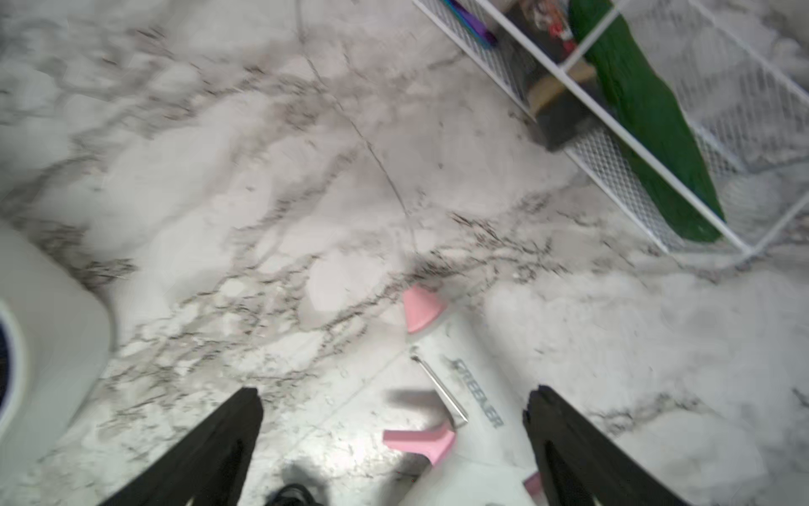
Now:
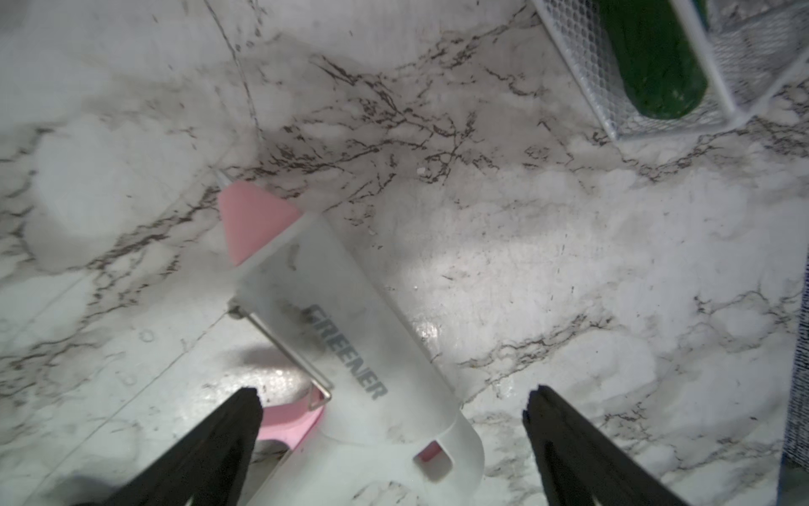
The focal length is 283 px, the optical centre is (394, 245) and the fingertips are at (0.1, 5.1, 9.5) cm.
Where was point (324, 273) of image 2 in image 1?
[464, 340]
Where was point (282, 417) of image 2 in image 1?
[426, 437]
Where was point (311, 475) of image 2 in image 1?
[448, 484]
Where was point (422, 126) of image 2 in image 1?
[515, 248]
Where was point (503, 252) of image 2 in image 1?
[583, 334]
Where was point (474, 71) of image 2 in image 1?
[549, 213]
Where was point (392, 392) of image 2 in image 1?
[506, 425]
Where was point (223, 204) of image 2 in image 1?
[404, 296]
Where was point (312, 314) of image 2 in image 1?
[458, 364]
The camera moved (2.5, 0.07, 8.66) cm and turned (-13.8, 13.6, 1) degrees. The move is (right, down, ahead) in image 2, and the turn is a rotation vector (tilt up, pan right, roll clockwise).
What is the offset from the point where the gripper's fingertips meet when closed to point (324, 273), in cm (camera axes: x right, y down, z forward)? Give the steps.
Match in image 1: (464, 340)
Lens distortion: small
With the camera's turn undone = (464, 340) rotated by (13.8, -13.6, -1) degrees = (394, 266)
Parallax in x = 394 - 324 = 70 px
Pixels from centre = 394 - 394 = 0 px
Depth = (focal length × move right - pixels from centre × move ahead) / parallax = (283 × 2.5 - 0 × 8.66) / 70 = (707.5 - 0) / 70 = 707.5 / 70 = 10.1 cm
Right of the camera = (x - centre x) × depth / focal length = (324 - 394) × 10.1 / 283 = -2.5 cm
Down from the camera = (y - centre y) × depth / focal length = (273 - 245) × 10.1 / 283 = 1.0 cm
From the fingertips = (right, down, depth) - fingertips = (-2.5, 1.0, 10.1) - (0.1, 5.1, 9.5) = (-2.6, -4.1, 0.6) cm
Would the fingertips close on that exact spot? no
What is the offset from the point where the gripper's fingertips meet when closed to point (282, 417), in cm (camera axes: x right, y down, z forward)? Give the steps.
Match in image 1: (426, 437)
Lens distortion: small
With the camera's turn undone = (426, 437) rotated by (13.8, -13.6, -1) degrees = (361, 350)
Parallax in x = 361 - 282 = 79 px
Pixels from centre = 361 - 394 = -33 px
Depth = (focal length × move right - pixels from centre × move ahead) / parallax = (283 × 2.5 - (-33) × 8.66) / 79 = (707.5 - (-285.78)) / 79 = 993.28 / 79 = 12.6 cm
Right of the camera ≈ -5.0 cm
Down from the camera ≈ 7.1 cm
From the fingertips = (right, down, depth) - fingertips = (-5.0, 7.1, 12.6) - (0.1, 5.1, 9.5) = (-5.1, 2.0, 3.1) cm
Would the fingertips close on that exact spot? no
